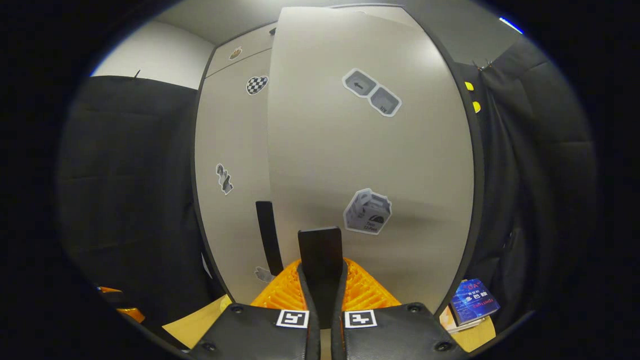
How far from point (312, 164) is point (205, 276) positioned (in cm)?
133.1

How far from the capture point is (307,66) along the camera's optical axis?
0.491 ft

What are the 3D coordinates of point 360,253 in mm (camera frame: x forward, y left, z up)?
(175, -43, -89)

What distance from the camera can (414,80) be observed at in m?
0.16

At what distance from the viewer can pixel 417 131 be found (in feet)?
0.54

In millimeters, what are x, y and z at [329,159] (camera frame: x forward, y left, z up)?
(158, -9, 21)

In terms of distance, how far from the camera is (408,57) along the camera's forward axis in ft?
0.50

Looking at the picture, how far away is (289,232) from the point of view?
0.16m

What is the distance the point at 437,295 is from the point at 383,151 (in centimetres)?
28.7

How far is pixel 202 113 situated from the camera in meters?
0.32

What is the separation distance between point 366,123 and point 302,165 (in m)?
0.07

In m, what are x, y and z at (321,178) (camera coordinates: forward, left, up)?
(0.158, -0.001, 0.002)

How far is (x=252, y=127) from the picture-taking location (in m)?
0.28

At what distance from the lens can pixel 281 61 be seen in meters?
0.15

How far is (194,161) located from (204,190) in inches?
3.14

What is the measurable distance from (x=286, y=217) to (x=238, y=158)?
0.19m

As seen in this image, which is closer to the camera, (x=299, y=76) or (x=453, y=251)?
(x=299, y=76)

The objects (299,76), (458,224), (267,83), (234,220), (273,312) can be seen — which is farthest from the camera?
(234,220)

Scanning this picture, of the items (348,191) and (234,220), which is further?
(234,220)

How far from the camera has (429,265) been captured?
0.18m

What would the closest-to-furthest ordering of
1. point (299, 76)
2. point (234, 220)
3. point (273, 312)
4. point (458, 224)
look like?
point (273, 312) < point (299, 76) < point (458, 224) < point (234, 220)

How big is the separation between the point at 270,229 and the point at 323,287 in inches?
6.27

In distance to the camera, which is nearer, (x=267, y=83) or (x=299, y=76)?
(x=299, y=76)
